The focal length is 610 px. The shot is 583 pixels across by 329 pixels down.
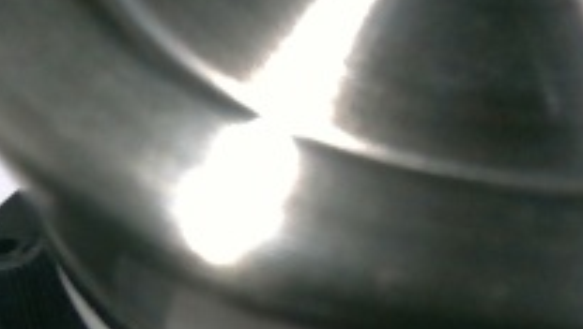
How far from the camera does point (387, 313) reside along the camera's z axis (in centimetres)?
6.2

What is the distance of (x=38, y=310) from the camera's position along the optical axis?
0.080 m

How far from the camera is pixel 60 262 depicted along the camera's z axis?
0.276ft

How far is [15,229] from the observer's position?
87 millimetres
